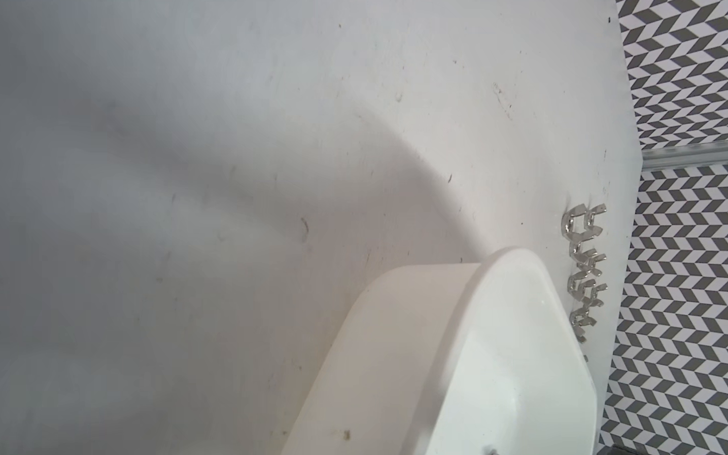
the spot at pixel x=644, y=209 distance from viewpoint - 702 mm
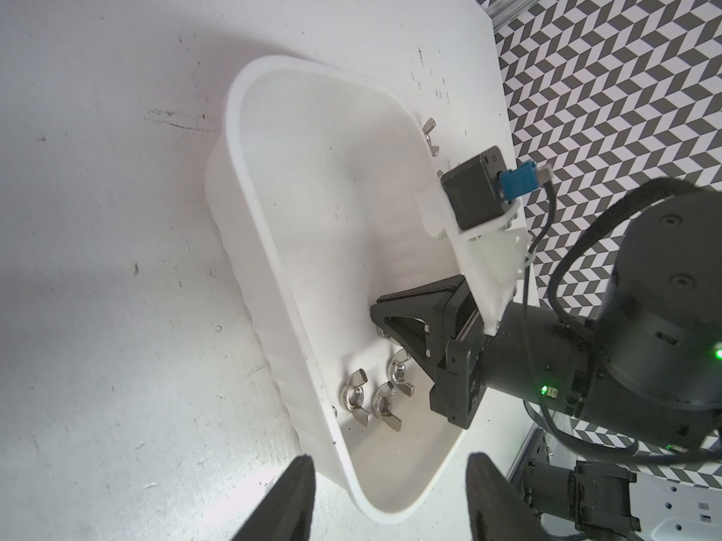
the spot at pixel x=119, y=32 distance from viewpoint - 163 mm
